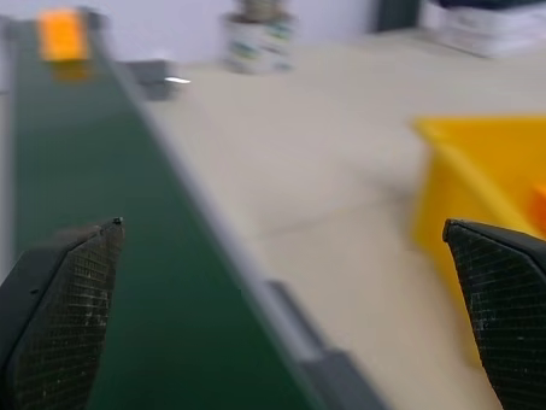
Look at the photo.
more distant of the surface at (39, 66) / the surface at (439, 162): the surface at (39, 66)
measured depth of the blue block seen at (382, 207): not in the image
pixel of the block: (63, 33)
